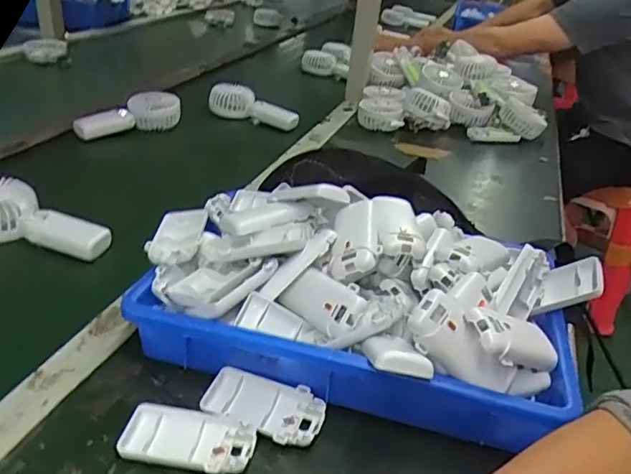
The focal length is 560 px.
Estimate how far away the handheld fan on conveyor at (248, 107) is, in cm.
110.8
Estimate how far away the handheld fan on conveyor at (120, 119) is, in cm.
99.7
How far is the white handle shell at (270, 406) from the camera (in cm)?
44.5
